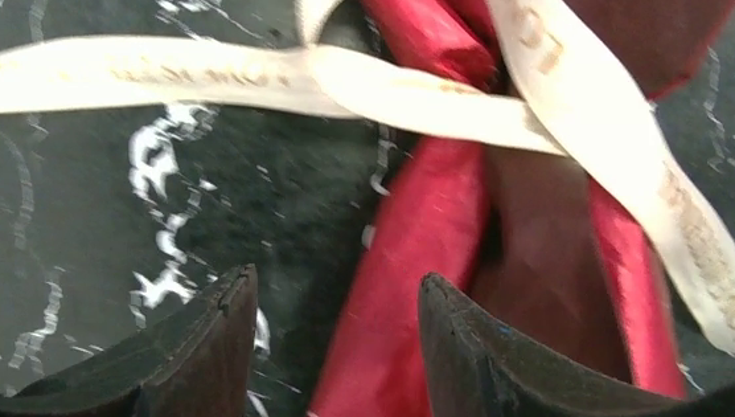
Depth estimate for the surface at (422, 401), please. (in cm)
18.5 cm
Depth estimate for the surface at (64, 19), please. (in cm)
20.1 cm
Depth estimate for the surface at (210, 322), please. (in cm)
10.3 cm
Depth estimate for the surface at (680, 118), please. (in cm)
23.0 cm
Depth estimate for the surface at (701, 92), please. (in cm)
22.9 cm
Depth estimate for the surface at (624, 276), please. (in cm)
16.8 cm
